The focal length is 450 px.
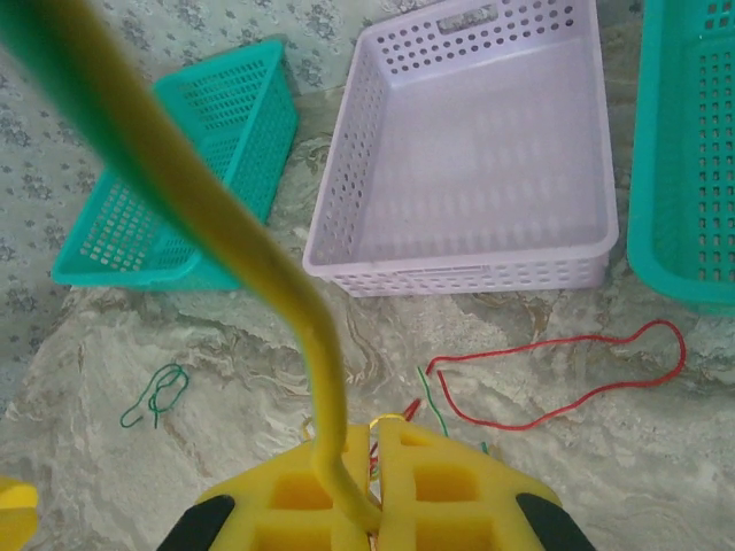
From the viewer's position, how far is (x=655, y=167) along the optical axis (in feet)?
0.94

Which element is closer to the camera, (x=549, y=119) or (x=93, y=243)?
(x=549, y=119)

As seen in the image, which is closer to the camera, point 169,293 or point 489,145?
point 489,145

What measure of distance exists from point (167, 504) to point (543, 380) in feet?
1.27

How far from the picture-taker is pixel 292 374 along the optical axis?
45.7 centimetres

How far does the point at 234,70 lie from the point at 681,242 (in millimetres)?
576

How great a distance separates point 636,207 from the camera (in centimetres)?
27.6

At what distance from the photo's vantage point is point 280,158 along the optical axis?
59.9cm

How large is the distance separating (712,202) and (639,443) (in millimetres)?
200

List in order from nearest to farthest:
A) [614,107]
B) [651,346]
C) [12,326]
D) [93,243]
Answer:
1. [651,346]
2. [614,107]
3. [93,243]
4. [12,326]

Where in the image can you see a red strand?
(567,408)

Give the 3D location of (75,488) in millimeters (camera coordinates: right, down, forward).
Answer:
(-340, 246, 514)

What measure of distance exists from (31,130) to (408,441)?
0.89 m

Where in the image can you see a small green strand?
(155, 396)

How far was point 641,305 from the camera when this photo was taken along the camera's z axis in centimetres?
34.6

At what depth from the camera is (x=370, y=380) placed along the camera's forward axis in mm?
418

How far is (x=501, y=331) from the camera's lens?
0.39 metres

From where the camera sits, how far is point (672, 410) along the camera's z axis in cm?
30.8

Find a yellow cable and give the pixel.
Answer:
[230,230]

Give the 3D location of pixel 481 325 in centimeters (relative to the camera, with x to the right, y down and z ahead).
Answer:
(9.9, 4.4, 39.5)
